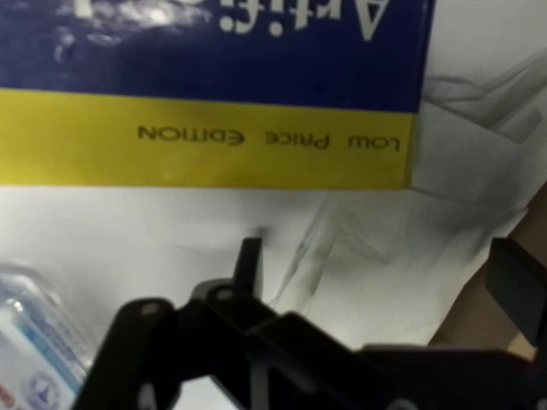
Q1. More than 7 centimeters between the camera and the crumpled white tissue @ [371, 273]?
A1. yes

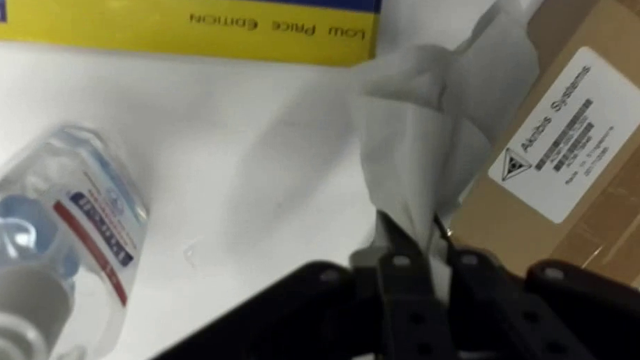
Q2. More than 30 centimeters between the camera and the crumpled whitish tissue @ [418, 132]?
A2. no

